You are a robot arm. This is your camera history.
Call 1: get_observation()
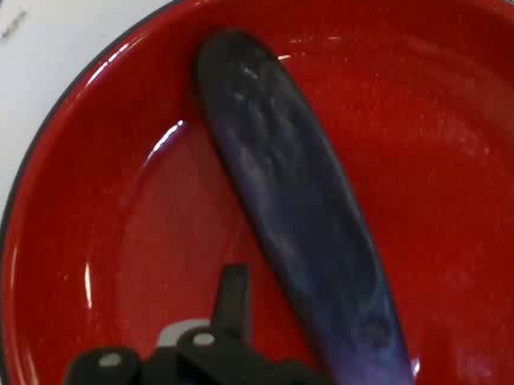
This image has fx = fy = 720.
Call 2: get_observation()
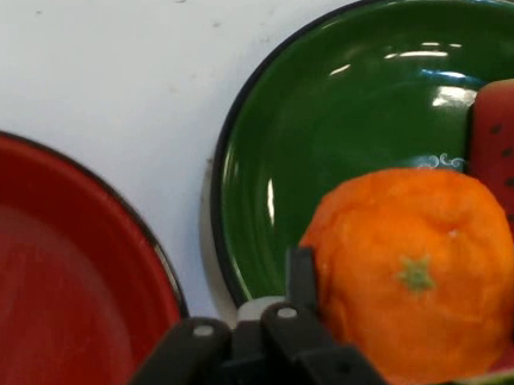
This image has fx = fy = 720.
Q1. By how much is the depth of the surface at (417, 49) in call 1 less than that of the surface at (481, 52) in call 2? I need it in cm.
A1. 6.3cm

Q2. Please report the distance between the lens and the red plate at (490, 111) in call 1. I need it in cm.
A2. approximately 29.7cm

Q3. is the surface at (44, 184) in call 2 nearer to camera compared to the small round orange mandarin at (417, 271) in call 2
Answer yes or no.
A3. no

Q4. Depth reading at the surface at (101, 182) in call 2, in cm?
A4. approximately 32.1cm

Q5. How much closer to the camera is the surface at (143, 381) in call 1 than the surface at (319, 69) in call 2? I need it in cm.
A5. 23.4cm

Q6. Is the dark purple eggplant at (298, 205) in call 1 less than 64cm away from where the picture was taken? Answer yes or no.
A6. yes

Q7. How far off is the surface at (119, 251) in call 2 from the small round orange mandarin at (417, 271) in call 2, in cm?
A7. approximately 18.1cm

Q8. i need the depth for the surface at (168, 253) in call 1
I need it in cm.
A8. approximately 29.0cm

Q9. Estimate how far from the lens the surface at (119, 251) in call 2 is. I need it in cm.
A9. approximately 31.3cm

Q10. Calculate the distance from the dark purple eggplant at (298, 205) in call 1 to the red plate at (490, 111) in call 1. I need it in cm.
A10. approximately 9.9cm

